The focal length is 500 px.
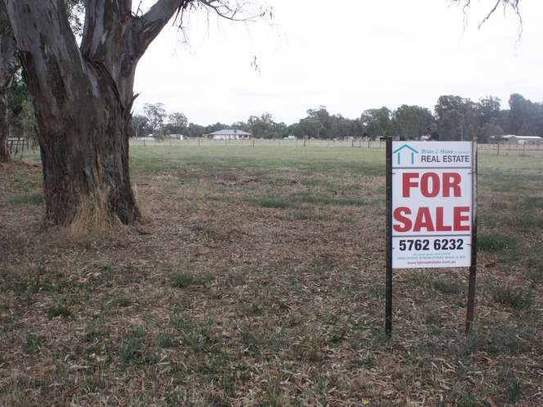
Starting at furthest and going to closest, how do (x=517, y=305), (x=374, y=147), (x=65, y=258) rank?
(x=374, y=147)
(x=65, y=258)
(x=517, y=305)

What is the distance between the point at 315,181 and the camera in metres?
16.1

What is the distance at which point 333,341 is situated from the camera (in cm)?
405

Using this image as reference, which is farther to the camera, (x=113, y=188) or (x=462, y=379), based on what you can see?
(x=113, y=188)

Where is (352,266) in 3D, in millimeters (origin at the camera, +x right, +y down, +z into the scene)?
(1002, 785, 6158)

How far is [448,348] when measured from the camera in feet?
12.9

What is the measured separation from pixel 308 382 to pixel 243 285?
2060 mm

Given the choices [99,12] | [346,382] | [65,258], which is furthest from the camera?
[99,12]

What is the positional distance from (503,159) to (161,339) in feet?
119

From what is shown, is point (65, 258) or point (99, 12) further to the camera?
point (99, 12)

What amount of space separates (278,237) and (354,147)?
5544cm

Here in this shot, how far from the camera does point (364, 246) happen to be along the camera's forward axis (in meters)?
7.19

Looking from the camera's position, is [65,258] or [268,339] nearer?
[268,339]

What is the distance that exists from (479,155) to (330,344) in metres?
41.7

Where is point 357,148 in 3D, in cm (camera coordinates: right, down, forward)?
(1022, -650, 5863)

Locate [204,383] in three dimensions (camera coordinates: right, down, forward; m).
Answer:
(-0.45, 1.22, 3.34)

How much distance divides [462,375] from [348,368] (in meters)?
0.81

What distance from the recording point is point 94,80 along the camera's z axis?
716cm

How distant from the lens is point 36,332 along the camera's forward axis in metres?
4.14

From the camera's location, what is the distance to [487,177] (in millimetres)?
18547

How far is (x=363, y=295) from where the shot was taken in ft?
16.8

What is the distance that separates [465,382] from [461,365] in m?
0.24

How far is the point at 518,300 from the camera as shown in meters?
4.94
